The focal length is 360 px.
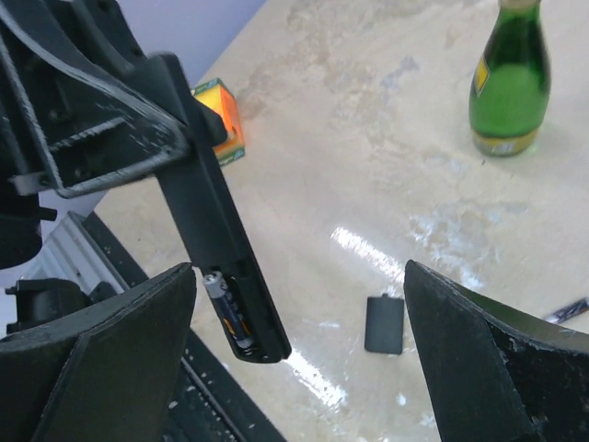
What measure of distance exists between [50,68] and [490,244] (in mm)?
374

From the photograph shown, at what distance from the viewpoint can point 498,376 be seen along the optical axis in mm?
77

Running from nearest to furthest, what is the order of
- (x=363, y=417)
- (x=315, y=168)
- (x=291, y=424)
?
(x=363, y=417), (x=291, y=424), (x=315, y=168)

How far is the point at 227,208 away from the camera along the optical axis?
16.1cm

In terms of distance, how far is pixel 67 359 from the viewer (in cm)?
6.8

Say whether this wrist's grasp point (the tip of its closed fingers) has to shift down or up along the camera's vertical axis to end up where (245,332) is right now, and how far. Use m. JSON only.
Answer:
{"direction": "down", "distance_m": 0.034}

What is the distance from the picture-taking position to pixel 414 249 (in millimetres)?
389

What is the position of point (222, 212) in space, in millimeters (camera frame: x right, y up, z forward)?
(-35, 6, 159)

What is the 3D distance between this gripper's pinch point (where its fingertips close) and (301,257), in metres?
0.291

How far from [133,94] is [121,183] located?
50 millimetres

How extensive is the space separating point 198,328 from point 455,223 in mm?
332

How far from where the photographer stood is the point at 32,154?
18.0 centimetres

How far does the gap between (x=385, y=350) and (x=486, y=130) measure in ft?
0.783

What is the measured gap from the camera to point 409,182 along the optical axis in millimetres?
421

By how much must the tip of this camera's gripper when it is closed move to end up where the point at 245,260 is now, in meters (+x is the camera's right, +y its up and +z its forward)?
(-0.024, 0.003, 0.016)

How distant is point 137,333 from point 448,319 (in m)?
0.086

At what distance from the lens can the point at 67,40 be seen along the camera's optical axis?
167 millimetres

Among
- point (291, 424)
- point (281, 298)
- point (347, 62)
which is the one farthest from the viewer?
point (347, 62)

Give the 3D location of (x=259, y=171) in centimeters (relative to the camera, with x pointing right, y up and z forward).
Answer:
(-6.0, 7.8, 51.9)

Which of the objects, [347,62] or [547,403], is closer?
[547,403]

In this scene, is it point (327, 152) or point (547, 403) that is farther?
point (327, 152)

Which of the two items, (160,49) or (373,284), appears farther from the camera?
(160,49)

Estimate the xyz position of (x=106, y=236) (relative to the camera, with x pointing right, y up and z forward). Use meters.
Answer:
(-0.328, -0.016, 0.603)

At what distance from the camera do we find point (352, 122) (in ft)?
1.598

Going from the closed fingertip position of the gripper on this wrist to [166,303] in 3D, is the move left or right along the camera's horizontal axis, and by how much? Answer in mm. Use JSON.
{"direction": "left", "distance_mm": 42}

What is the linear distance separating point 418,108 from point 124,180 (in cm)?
38.7

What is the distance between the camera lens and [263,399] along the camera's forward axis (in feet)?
1.284
